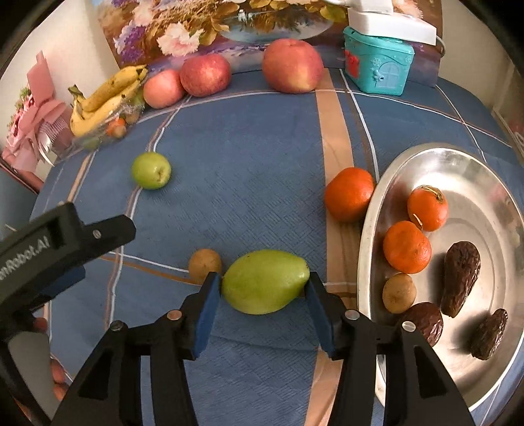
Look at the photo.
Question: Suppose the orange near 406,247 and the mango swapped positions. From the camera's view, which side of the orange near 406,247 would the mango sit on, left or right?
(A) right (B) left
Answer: (A)

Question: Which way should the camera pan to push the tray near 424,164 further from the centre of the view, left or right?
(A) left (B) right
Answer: (A)

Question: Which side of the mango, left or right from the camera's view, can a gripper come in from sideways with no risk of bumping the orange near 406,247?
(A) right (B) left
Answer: (B)

